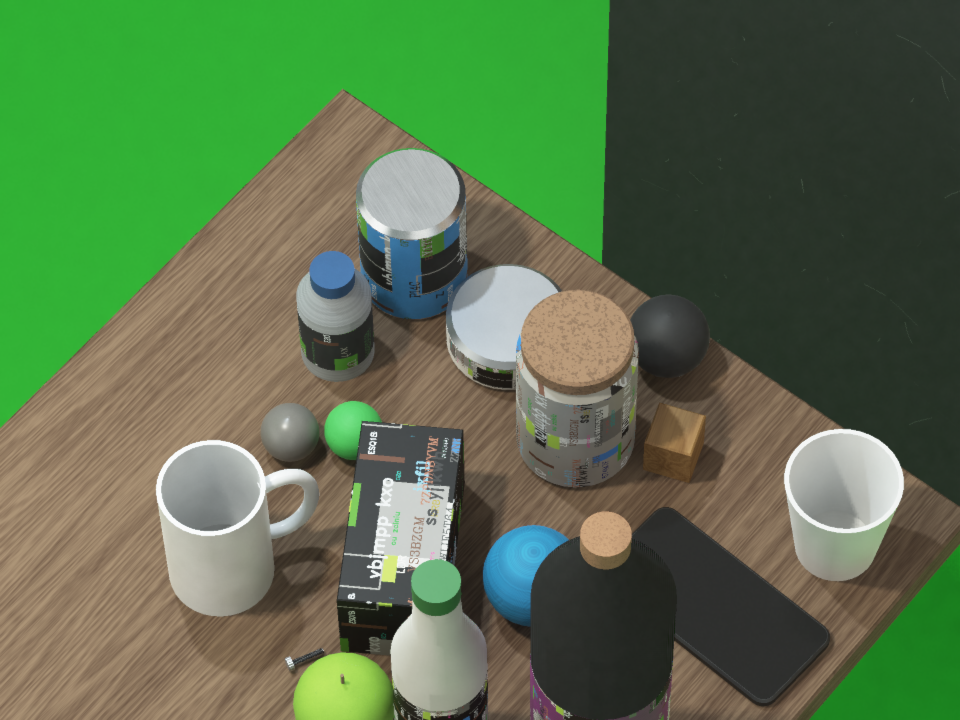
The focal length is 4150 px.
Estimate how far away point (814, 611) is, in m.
2.748
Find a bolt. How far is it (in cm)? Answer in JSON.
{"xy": [301, 659], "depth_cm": 272.7}
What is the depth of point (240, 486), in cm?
273.0
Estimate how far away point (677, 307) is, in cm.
280.6
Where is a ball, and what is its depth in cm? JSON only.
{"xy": [347, 427], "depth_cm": 278.1}
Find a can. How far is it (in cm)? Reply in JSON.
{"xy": [412, 232], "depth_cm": 277.5}
